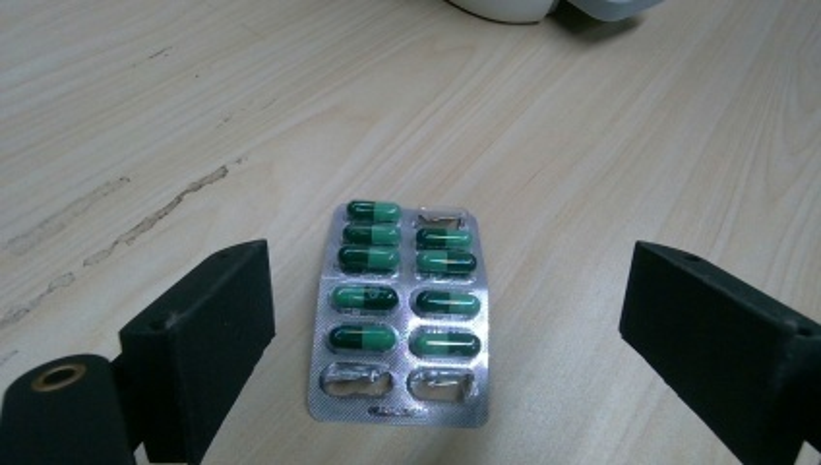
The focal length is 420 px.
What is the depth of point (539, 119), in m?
0.21
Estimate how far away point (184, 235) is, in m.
0.16
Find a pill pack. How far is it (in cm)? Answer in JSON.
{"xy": [403, 310], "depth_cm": 14.1}
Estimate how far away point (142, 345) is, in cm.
6.2
